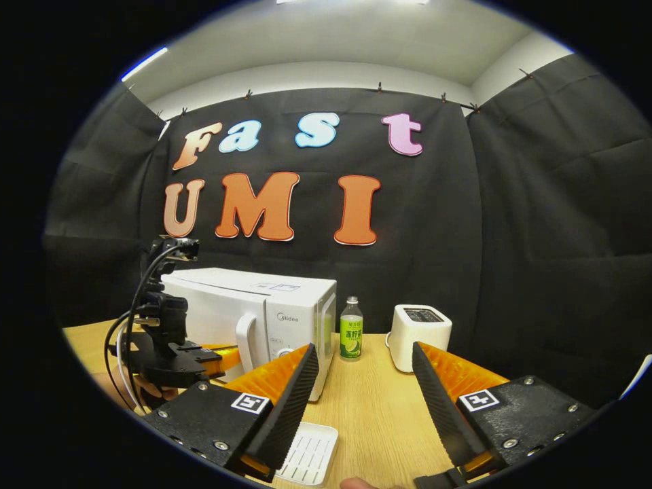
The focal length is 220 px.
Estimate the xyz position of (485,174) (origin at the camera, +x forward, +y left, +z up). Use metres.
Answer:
(0.733, -0.711, 0.376)

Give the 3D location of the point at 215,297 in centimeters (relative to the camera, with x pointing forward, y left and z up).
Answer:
(33.5, 20.0, -10.1)

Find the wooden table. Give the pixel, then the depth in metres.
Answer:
[374,407], 0.286 metres

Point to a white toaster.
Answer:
[420,333]

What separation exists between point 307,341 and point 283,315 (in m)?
0.059

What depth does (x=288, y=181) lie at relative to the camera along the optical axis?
32.87 inches

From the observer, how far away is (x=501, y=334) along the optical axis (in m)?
0.510

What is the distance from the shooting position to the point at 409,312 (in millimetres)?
504

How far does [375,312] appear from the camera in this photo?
0.755 metres

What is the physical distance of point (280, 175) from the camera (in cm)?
83.9

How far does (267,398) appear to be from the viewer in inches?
2.99

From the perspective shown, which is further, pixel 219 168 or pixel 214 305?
pixel 219 168

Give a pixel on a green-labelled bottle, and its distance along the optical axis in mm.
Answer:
(351, 330), 505 mm

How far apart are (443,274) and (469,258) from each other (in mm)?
142

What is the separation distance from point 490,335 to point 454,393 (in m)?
0.794

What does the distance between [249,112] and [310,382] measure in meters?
1.211

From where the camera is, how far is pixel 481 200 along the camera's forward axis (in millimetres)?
755

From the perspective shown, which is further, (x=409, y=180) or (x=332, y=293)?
(x=409, y=180)

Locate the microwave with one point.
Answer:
(266, 302)

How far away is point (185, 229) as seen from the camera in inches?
32.34

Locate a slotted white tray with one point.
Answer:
[310,451]

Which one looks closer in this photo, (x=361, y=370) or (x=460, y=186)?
(x=361, y=370)
